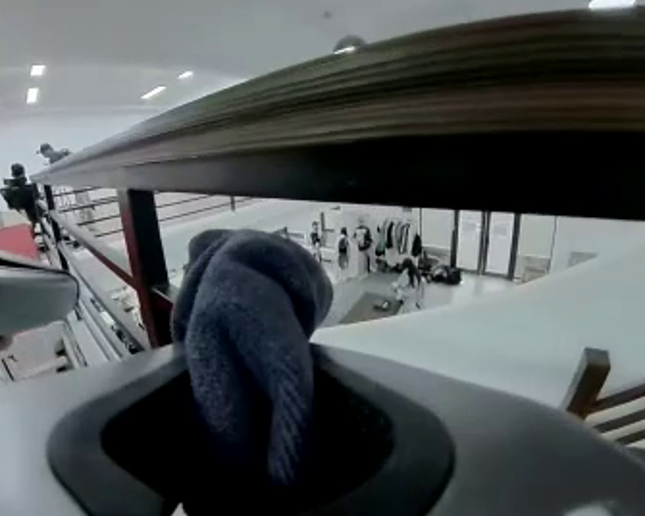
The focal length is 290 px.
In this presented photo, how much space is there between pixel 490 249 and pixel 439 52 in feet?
27.358

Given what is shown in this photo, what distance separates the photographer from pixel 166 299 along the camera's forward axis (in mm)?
343

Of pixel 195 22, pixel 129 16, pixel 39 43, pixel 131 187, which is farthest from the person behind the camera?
pixel 195 22

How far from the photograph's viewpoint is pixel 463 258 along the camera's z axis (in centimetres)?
776.5

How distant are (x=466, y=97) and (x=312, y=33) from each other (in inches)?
207.89

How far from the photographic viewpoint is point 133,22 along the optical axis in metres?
1.974

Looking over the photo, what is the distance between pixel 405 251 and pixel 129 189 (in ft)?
26.495

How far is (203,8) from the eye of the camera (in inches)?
96.11

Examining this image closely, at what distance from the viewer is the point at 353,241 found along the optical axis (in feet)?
28.102

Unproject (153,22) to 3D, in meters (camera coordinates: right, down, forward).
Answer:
(-1.762, -2.547, 2.130)

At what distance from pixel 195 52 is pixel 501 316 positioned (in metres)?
4.008

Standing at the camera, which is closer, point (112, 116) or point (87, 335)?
point (87, 335)

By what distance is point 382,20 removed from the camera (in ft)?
13.022

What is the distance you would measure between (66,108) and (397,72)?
8.314 m

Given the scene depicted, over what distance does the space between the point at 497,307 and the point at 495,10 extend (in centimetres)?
522.0

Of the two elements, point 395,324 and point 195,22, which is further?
point 195,22

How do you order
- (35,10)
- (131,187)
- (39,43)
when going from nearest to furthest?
1. (131,187)
2. (35,10)
3. (39,43)

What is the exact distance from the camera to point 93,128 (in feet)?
17.460

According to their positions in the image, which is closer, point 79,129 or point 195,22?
point 195,22

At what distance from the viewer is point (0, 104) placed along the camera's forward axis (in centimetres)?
328.9

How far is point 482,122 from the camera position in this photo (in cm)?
13.1

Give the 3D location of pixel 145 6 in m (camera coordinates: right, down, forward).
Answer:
(-1.773, -2.622, 1.946)

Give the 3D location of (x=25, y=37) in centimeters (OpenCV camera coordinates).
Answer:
(-261.8, -191.3, 125.4)
